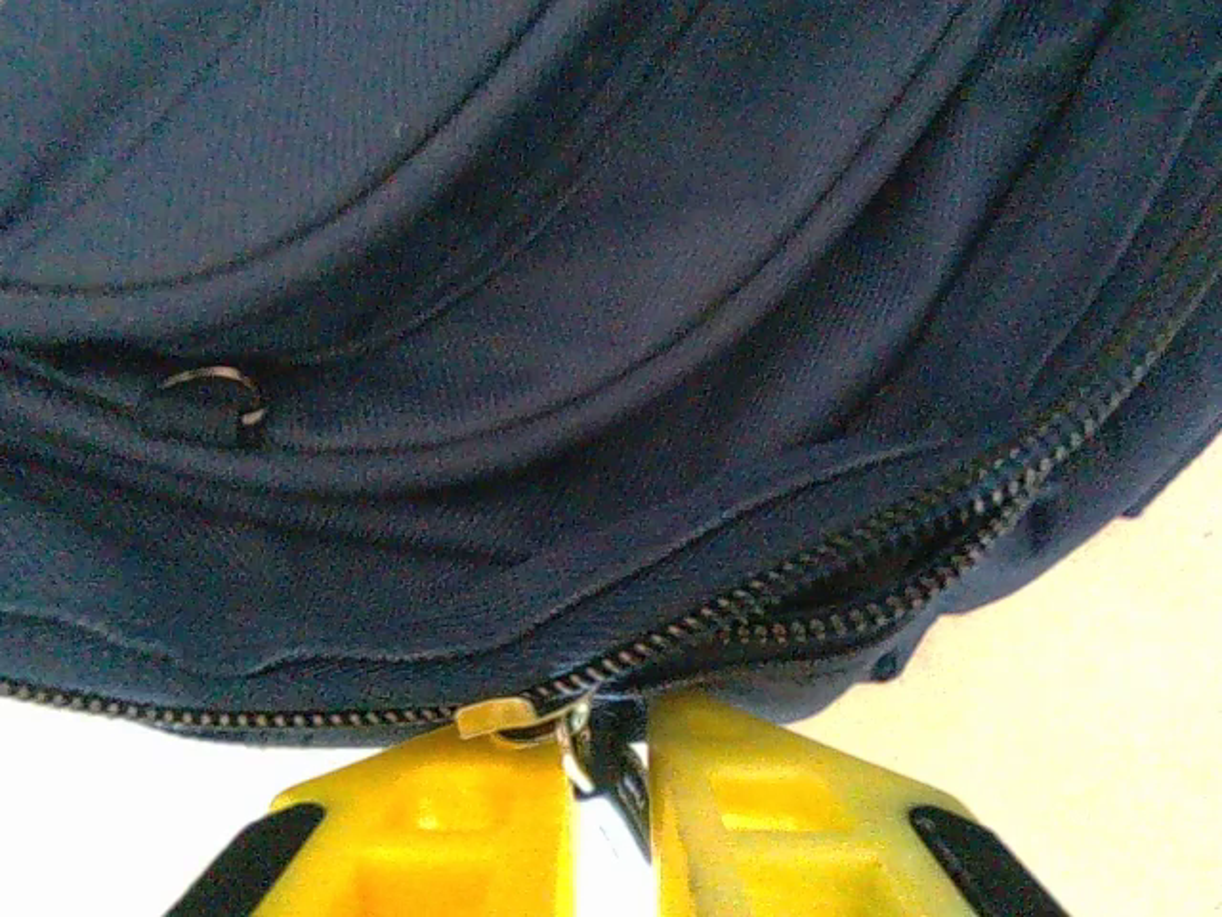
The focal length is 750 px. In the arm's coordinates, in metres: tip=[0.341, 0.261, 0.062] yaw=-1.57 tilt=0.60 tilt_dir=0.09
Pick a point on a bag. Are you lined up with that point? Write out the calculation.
Bag: pixel (468, 352)
Spot straight below the gripper: (618, 726)
Error right in the picture ≈ -0.017 m
Error up in the picture ≈ 0.045 m
Picture right, in the arm's axes = (cos(yaw), sin(yaw)) = (cos(-1.57), sin(-1.57)) = (0.001, -1.000)
Picture up, in the arm's axes = (-sin(yaw), cos(yaw)) = (1.000, 0.001)
Move = error right × picture right + error up × picture up = -0.017 × (0.001, -1.000) + 0.045 × (1.000, 0.001) = (0.045, 0.017) m
Goal = tip + move = (0.341, 0.261) + (0.045, 0.017) = (0.386, 0.278) m
Distance to move = √(0.045² + 0.017²) = 0.048 m
Lined up (within 0.02 m)? 0.048 ≥ 0.02, so no
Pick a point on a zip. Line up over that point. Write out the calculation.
Zip: pixel (957, 514)
Spot straight below the gripper: (618, 726)
Error right in the picture ≈ 0.039 m
Error up in the picture ≈ 0.026 m
Picture right, in the arm's axes = (cos(yaw), sin(yaw)) = (cos(-1.57), sin(-1.57)) = (0.001, -1.000)
Picture up, in the arm's axes = (-sin(yaw), cos(yaw)) = (1.000, 0.001)
Move = error right × picture right + error up × picture up = 0.039 × (0.001, -1.000) + 0.026 × (1.000, 0.001) = (0.026, -0.039) m
Goal = tip + move = (0.341, 0.261) + (0.026, -0.039) = (0.367, 0.222) m
Distance to move = √(0.026² + (-0.039)²) = 0.047 m
Lined up already (within 0.02 m)? 0.047 ≥ 0.02, so no
